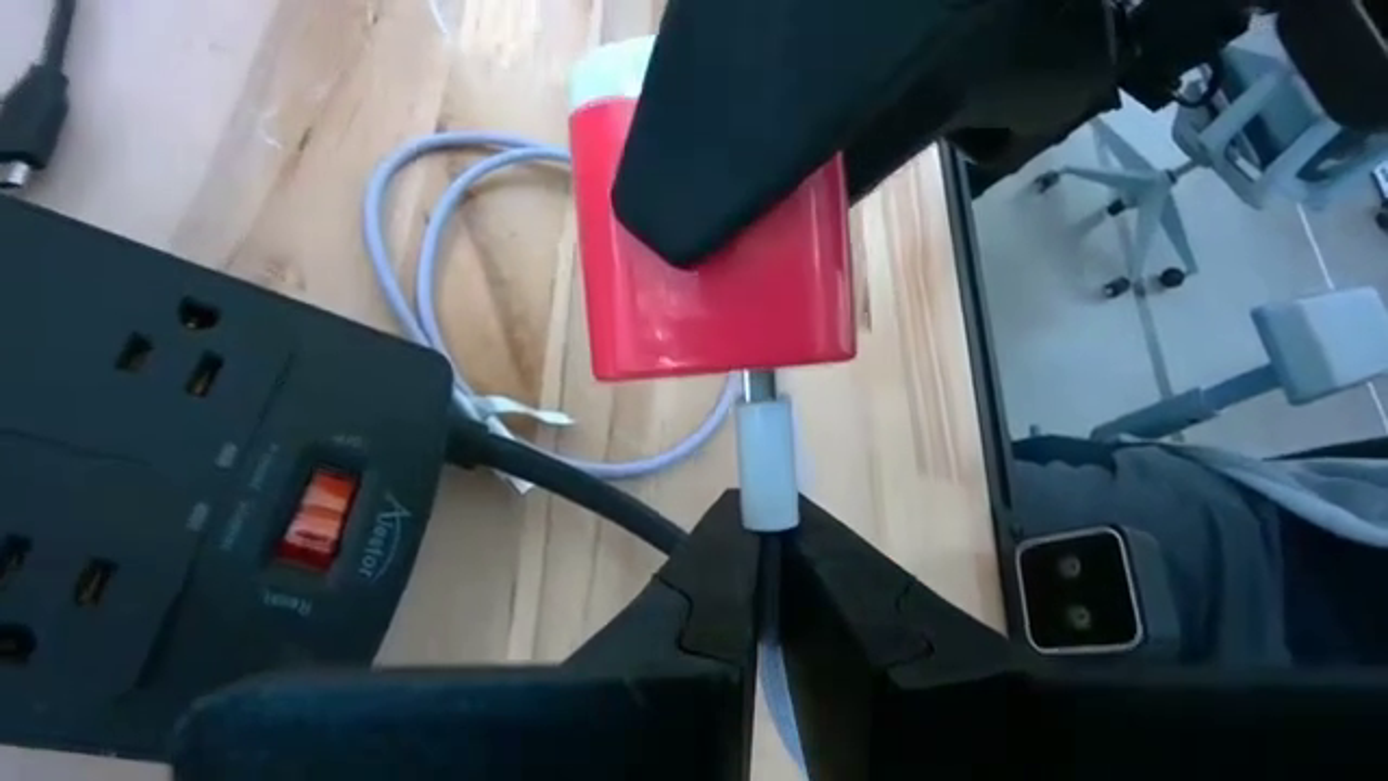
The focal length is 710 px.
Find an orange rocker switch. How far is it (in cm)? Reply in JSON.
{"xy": [311, 541], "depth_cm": 14.6}
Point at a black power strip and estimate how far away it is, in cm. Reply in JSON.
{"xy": [224, 424], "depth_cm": 14.6}
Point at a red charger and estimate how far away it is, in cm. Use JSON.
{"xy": [749, 313], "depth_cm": 7.6}
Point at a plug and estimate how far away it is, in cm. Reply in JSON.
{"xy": [35, 100], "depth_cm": 17.1}
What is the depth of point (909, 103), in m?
0.102
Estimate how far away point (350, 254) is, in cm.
20.1
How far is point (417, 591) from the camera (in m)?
0.178
